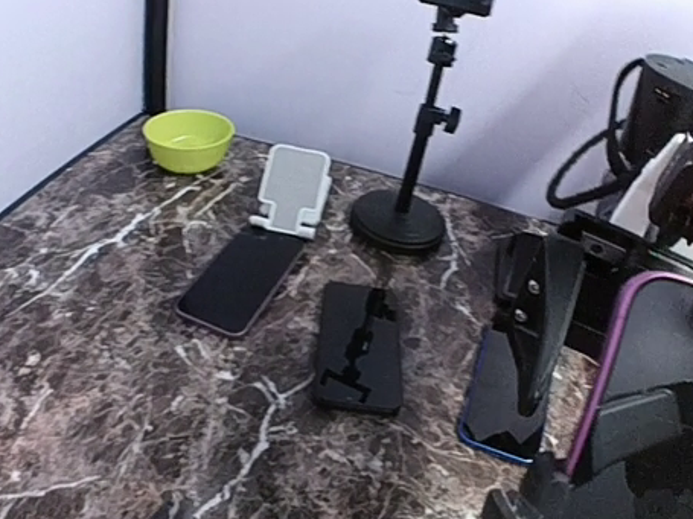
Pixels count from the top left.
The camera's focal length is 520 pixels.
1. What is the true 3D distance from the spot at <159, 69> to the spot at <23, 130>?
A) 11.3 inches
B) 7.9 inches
A
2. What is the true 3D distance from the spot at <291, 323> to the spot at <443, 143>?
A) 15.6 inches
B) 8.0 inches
A
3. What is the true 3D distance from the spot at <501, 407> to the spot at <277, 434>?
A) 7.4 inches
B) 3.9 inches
A
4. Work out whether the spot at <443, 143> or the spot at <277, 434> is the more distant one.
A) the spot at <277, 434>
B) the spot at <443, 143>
B
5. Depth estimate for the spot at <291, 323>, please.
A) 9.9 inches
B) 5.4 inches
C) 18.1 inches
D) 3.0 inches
C
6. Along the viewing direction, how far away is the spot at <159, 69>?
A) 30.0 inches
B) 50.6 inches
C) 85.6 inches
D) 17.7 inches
A
